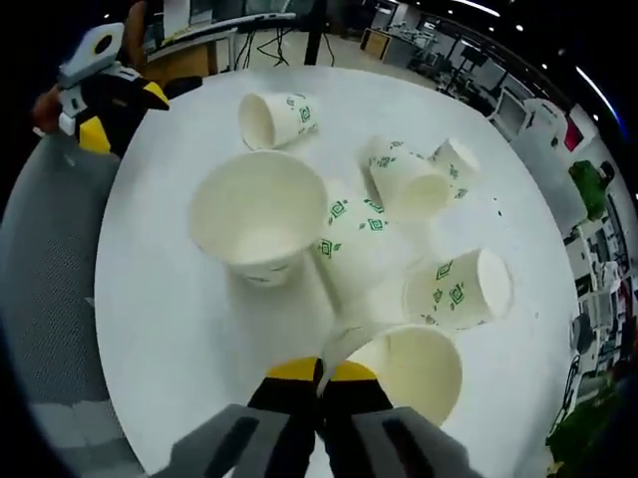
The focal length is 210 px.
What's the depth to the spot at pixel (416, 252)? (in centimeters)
20.6 centimeters
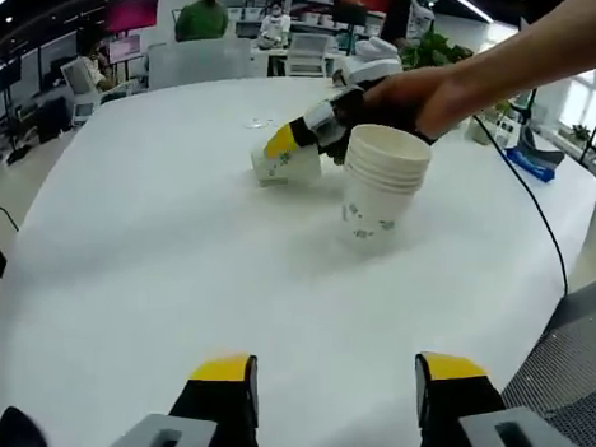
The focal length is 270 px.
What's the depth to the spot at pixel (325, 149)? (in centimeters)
30.3 centimeters
